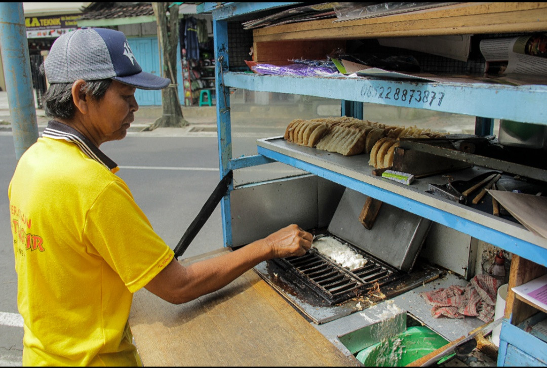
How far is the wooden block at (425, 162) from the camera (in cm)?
185.0
